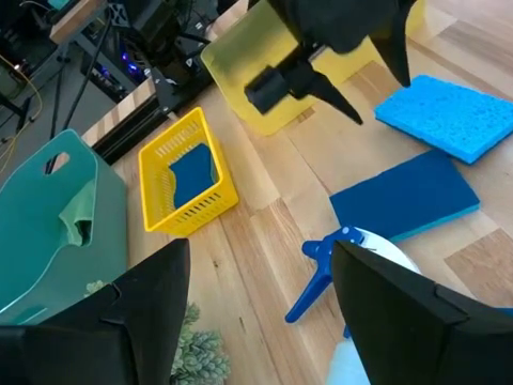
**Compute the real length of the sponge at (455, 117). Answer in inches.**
It's 4.1 in long.

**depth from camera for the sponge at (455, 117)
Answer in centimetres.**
It's about 30.0 cm away.

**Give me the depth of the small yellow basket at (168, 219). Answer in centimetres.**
It's roughly 39.5 cm from the lens.

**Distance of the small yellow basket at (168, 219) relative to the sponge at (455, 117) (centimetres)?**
Close to 30.1 cm.

